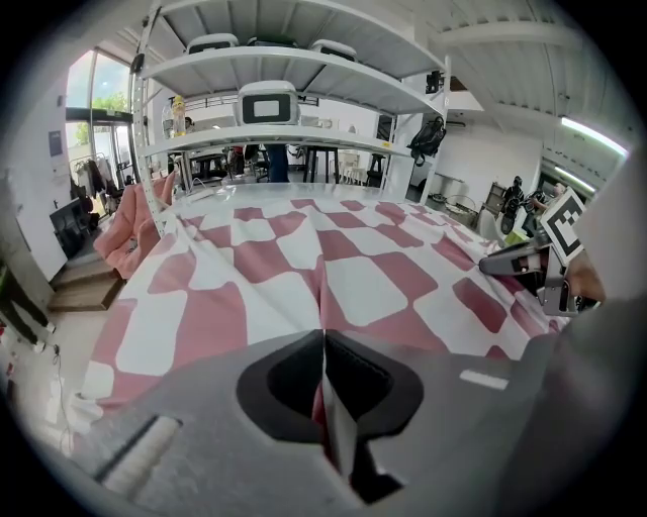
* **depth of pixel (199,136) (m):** 0.49
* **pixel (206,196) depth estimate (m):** 0.83
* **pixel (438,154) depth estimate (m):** 0.96
